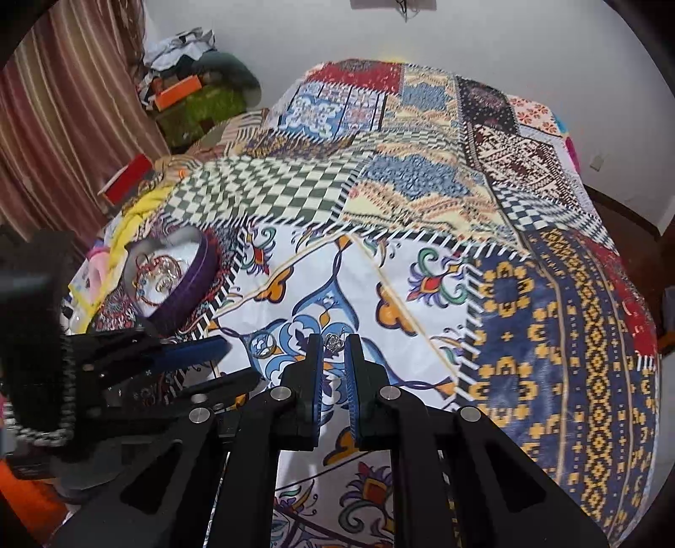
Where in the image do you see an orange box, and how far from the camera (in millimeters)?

177,91, 974 mm

